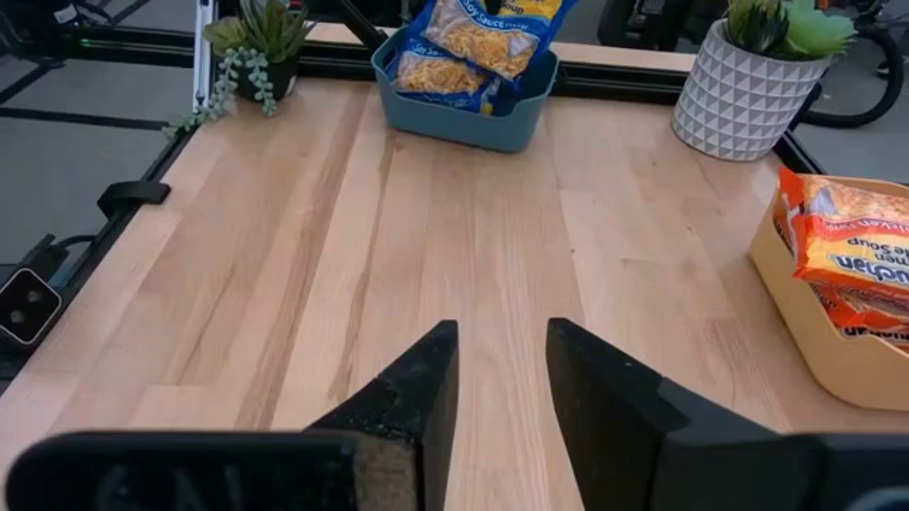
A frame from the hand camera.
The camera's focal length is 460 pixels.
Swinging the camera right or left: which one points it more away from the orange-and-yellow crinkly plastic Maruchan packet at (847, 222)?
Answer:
Left.
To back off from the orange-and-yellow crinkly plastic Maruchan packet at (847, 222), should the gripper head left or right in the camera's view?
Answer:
Left.
